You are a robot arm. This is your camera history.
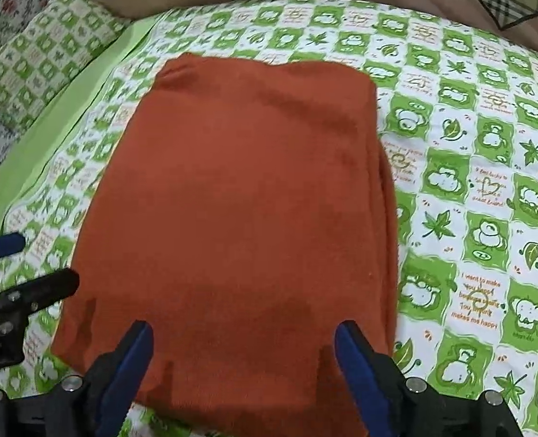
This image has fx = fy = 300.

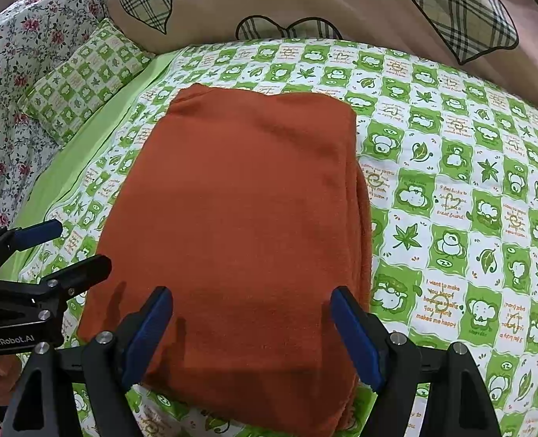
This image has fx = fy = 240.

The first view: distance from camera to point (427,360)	5.1 in
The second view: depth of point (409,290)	5.4 in
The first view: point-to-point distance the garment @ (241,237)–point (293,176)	1.8 in
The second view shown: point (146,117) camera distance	11.9 in
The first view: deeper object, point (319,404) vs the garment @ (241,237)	The garment @ (241,237)
